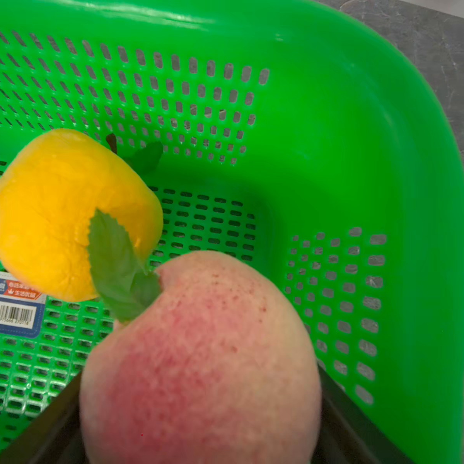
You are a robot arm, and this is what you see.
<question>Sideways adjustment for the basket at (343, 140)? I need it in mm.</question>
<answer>right by 56</answer>
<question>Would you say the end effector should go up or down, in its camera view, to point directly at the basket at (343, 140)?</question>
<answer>up</answer>
